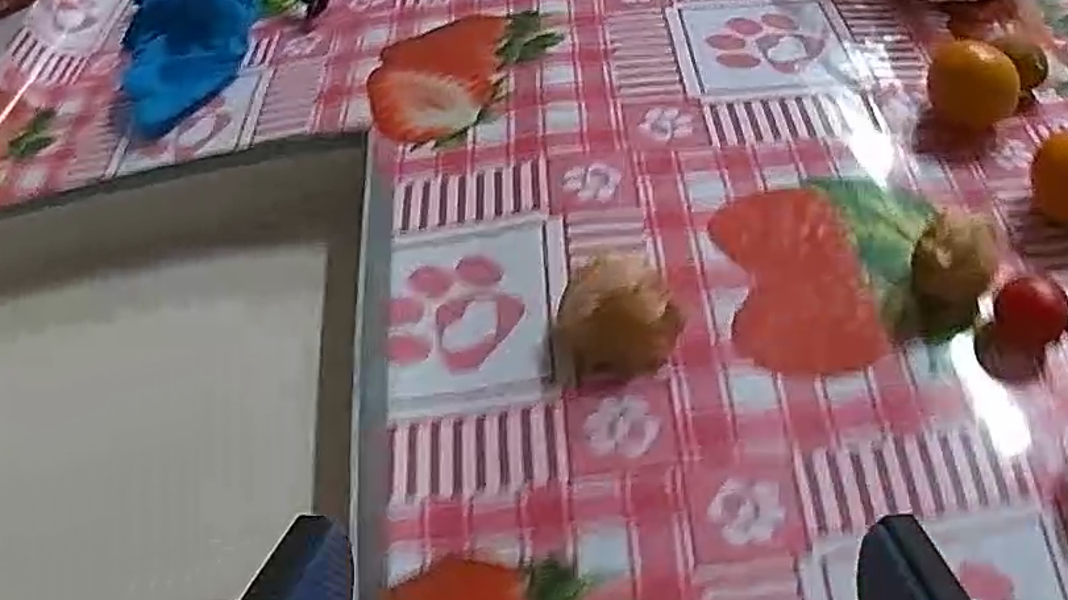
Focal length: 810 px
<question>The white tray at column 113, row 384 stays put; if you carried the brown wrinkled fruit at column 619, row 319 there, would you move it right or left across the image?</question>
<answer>left</answer>
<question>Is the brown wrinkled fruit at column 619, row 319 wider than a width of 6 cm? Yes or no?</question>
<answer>no</answer>
